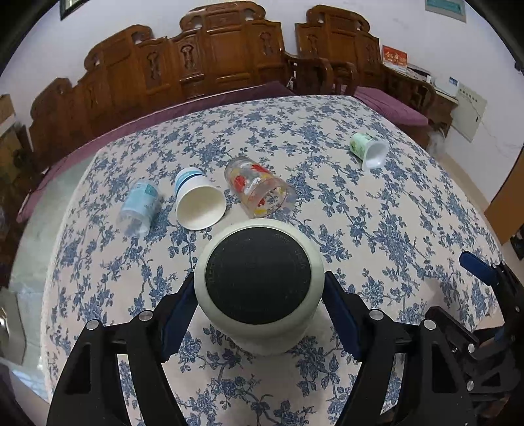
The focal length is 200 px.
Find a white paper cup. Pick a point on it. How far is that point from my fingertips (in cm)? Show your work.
Where the fingertips would meet: pixel (261, 275), depth ≈ 13.1 cm
White paper cup: pixel (200, 203), depth ≈ 26.3 cm
Ahead = object depth − fingertip depth = 26.3 − 13.1 = 13.2 cm
Right of the fingertips ≈ -8.2 cm
Down from the fingertips ≈ -6.1 cm
Distance = √(ahead² + right² + down²) = √(13.2² + (-8.2)² + (-6.1)²) = 16.7 cm
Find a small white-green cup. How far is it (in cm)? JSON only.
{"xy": [372, 151], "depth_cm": 32.1}
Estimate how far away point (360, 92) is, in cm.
93.7
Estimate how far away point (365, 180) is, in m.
0.329
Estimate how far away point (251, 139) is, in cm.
42.7
